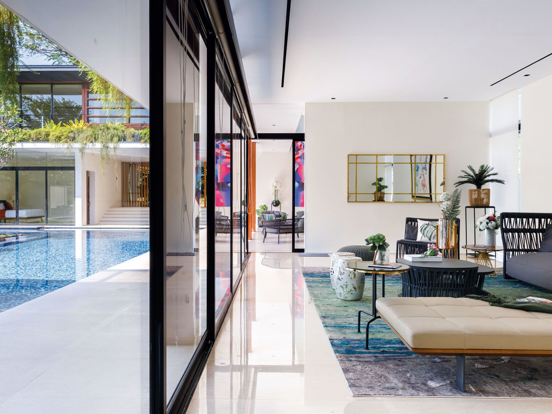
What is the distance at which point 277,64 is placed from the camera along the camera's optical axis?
6262 mm

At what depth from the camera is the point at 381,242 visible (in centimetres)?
396

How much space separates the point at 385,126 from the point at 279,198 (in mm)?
7286

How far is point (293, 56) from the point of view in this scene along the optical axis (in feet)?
19.6

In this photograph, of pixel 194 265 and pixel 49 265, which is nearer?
pixel 49 265

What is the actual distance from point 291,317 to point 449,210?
356cm

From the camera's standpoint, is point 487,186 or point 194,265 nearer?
point 194,265

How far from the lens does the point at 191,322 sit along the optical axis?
2.60 metres

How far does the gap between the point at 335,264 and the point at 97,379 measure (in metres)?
3.34

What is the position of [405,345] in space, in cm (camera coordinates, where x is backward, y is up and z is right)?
(-331, -111, 103)

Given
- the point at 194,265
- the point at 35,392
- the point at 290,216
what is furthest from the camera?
the point at 290,216

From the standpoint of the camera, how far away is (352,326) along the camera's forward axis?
12.5 ft

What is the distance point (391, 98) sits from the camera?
847 centimetres

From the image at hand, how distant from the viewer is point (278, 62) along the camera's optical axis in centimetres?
617

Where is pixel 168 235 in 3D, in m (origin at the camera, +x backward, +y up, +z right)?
(-2.03, -0.14, -0.53)

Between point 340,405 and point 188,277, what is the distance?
1146 millimetres

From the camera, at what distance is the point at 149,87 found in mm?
1766

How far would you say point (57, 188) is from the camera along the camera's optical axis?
2.77 feet

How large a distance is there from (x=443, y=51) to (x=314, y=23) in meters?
2.13

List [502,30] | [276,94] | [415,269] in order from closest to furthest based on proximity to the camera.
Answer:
[415,269] → [502,30] → [276,94]

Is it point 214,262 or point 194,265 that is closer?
point 194,265

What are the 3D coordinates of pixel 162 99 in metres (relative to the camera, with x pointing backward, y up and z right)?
(-1.78, 0.47, -0.50)

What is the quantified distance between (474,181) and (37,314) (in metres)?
8.50
